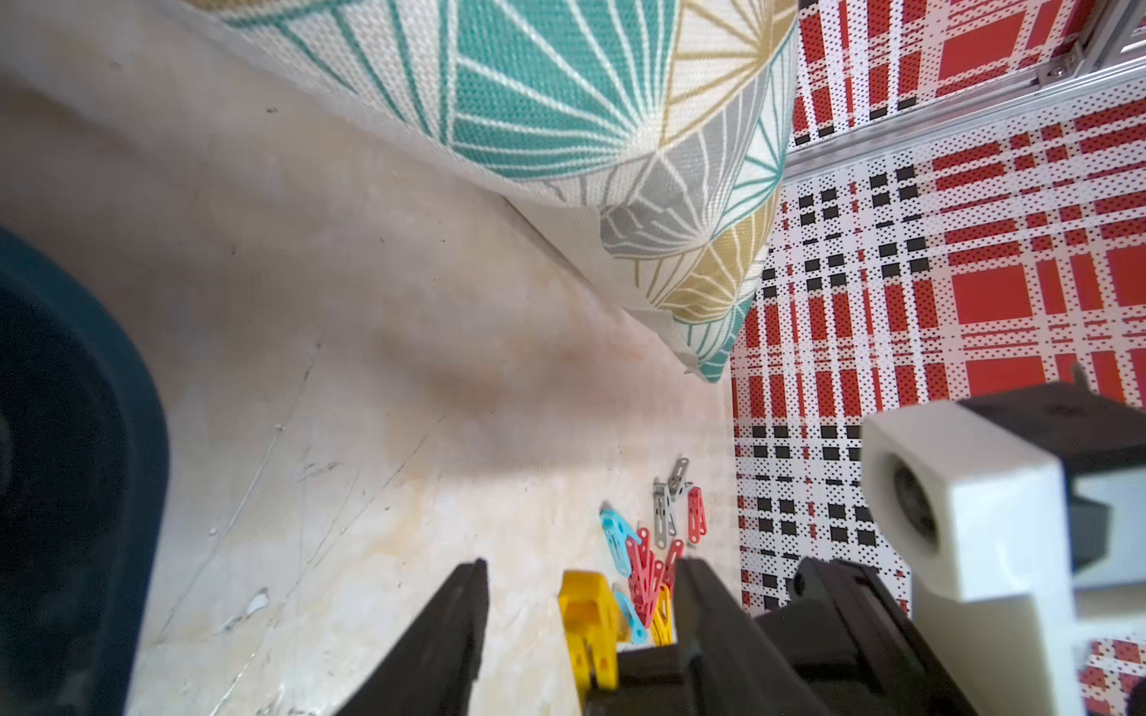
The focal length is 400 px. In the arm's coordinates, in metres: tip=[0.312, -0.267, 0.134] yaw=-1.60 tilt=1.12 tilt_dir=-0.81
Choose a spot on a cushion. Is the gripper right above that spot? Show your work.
Cushion: pixel (526, 93)
Where the gripper would land: (330, 529)
Error right in the image ≈ -0.015 m (as if seen from straight overhead; perspective puts the point's pixel right of the landing spot)
Error up in the image ≈ 0.121 m
Image right, in the arm's axes = (cos(yaw), sin(yaw)) = (cos(-1.60), sin(-1.60)) = (-0.029, -1.000)
Image up, in the arm's axes = (-sin(yaw), cos(yaw)) = (1.000, -0.029)
Move = error right × image right + error up × image up = -0.015 × (-0.029, -1.000) + 0.121 × (1.000, -0.029) = (0.121, 0.011) m
Target = tip + move = (0.312, -0.267) + (0.121, 0.011) = (0.433, -0.256) m
Length of the move = √(0.121² + 0.011²) = 0.121 m
Lined up (within 0.02 m)? 0.121 ≥ 0.02, so no
